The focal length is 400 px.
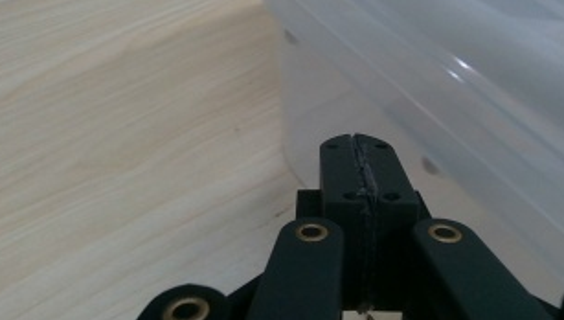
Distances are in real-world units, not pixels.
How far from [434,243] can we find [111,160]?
17.1 cm

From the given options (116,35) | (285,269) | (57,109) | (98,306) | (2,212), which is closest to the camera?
(285,269)

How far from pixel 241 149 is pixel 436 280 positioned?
0.147m

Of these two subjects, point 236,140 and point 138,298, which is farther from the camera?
point 236,140

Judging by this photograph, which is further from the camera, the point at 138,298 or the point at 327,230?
the point at 138,298

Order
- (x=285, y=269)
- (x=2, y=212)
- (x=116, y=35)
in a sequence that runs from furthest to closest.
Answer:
(x=116, y=35) > (x=2, y=212) > (x=285, y=269)

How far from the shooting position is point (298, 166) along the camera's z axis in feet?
0.627

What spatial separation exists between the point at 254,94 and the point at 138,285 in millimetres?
112

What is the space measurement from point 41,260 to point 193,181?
0.068 m

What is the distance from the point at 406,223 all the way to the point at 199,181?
129 mm

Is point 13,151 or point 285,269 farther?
point 13,151

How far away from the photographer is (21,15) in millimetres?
269

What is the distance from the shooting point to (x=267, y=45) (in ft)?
0.810

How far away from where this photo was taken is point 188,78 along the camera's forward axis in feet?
0.759

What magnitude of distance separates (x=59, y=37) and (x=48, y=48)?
11mm

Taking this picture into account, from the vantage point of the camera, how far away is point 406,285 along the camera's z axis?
80mm

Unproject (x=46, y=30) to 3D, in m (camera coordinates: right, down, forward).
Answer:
(-0.148, -0.082, 0.259)

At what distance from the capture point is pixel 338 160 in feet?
0.330

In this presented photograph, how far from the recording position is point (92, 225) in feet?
0.594

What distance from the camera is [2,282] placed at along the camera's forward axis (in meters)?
0.169

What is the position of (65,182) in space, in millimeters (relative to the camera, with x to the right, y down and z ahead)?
(-100, 10, 194)

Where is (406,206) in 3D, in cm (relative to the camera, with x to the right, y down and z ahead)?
(2.6, 1.0, 8.0)

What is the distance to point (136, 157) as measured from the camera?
0.201 meters
